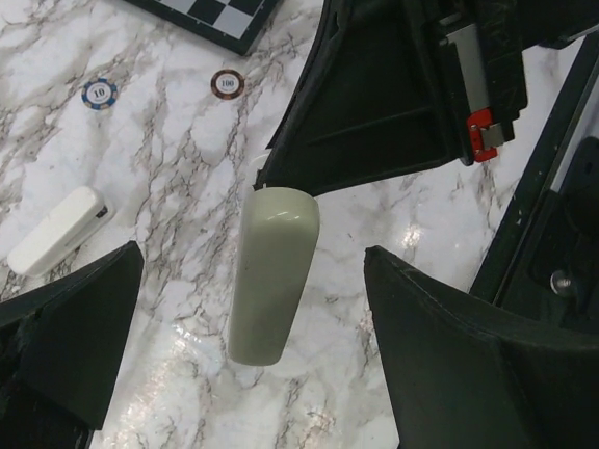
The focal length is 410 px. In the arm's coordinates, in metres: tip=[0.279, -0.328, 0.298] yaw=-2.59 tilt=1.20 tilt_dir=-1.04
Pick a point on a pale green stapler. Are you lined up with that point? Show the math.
Pale green stapler: at (271, 272)
Where the gripper would land, going straight down: (251, 262)
Gap right in the picture ≈ 0.008 m
Gap up in the picture ≈ -0.004 m
Picture right, in the arm's axes = (cos(yaw), sin(yaw)) = (cos(-2.59), sin(-2.59)) = (-0.852, -0.524)
Picture up, in the arm's axes = (-sin(yaw), cos(yaw)) = (0.524, -0.852)
Move = gap right · picture right + gap up · picture up = 0.008 · (-0.852, -0.524) + (-0.004) · (0.524, -0.852) = (-0.009, -0.001) m
Goal = tip + move = (0.279, -0.328) + (-0.009, -0.001) = (0.270, -0.329) m
Distance to move = √((-0.009)² + (-0.001)²) = 0.009 m
Lined up (within 0.02 m)? 0.009 < 0.02, so yes
